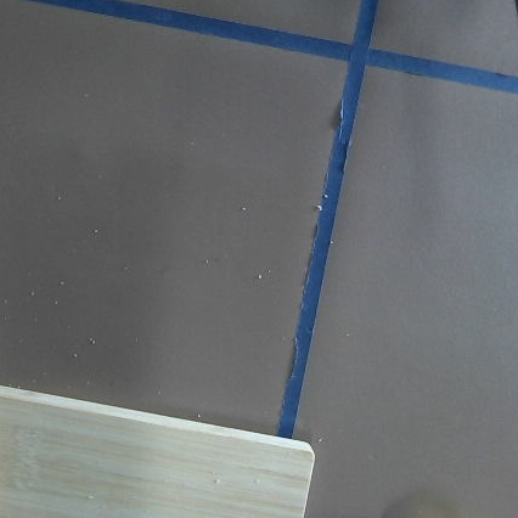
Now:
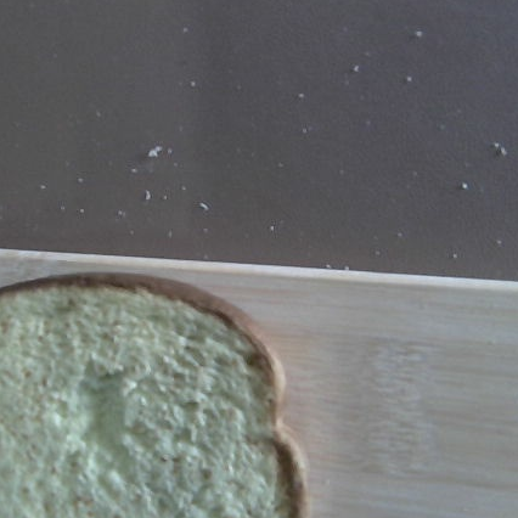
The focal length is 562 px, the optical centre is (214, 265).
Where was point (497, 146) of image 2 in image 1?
[91, 339]
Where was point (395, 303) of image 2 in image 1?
[28, 410]
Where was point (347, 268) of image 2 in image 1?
[18, 387]
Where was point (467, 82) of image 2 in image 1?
[81, 308]
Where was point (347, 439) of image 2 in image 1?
[0, 471]
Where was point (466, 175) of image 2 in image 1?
[77, 350]
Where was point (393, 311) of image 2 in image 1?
[27, 414]
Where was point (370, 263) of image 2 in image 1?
[29, 385]
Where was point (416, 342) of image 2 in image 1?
[35, 428]
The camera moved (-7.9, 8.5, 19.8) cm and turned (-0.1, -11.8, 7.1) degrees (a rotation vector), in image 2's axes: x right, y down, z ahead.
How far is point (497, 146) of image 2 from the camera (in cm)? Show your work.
Same point in image 1: (91, 339)
Lens distortion: small
Without the rotation = (91, 339) rotated by (0.1, 11.8, -7.1) degrees = (218, 344)
Shift in x = 218 − 497 = -279 px
Pixels from centre = 218 − 214 = 4 px
Depth = (focal length × move right − pixels from centre × move ahead) ÷ shift = (562 × (-7.9) − 4 × 19.8) ÷ (-279) = (-4439.8 − 79.2) ÷ (-279) = -4519 ÷ (-279) = 16.2 cm
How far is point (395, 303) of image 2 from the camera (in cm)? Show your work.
Same point in image 1: (28, 410)
Lens distortion: small
Without the rotation = (28, 410) rotated by (0.1, 11.8, -7.1) degrees = (168, 417)
Shift in x = 168 − 395 = -227 px
Pixels from centre = 168 − 214 = -46 px
Depth = (focal length × move right − pixels from centre × move ahead) ÷ shift = (562 × (-7.9) − (-46) × 19.8) ÷ (-227) = (-4439.8 − (-910.8)) ÷ (-227) = -3529 ÷ (-227) = 15.5 cm
